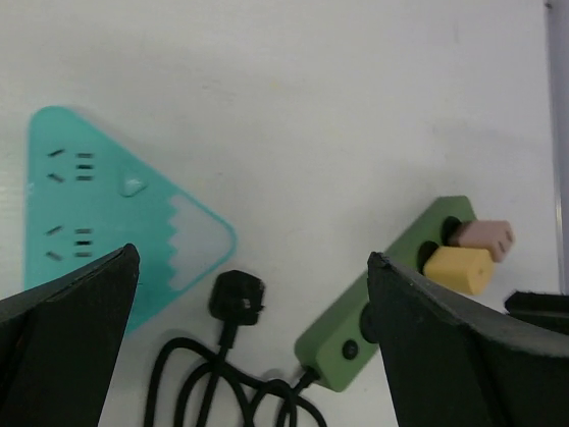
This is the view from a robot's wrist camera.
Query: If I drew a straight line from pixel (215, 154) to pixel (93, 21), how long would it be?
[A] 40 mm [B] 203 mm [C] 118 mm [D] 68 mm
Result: C
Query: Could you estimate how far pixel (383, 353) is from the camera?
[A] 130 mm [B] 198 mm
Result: A
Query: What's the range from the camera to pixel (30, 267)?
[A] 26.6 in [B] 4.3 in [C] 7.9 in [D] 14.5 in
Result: C
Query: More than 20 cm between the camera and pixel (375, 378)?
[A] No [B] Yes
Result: B
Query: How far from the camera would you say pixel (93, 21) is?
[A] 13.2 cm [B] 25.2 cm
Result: B
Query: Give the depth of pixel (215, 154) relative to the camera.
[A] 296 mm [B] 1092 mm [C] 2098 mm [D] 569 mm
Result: A
